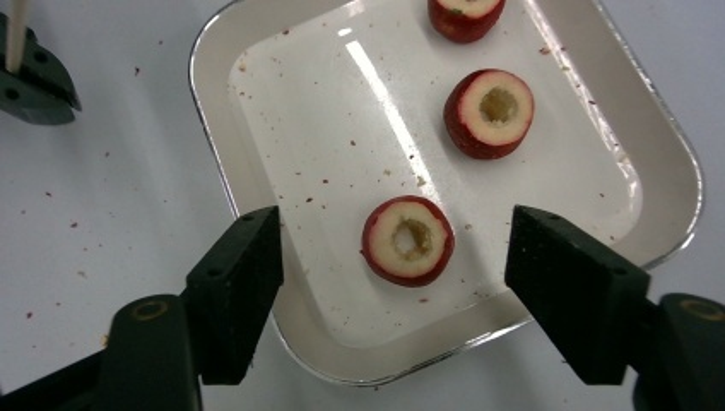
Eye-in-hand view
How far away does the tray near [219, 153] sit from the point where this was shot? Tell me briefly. 136 mm.
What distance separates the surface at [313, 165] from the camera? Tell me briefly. About 147 mm.
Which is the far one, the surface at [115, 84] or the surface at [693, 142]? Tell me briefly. The farther one is the surface at [115, 84].
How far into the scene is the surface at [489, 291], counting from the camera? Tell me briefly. 135 mm.
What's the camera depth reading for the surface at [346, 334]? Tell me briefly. Maybe 136 mm.
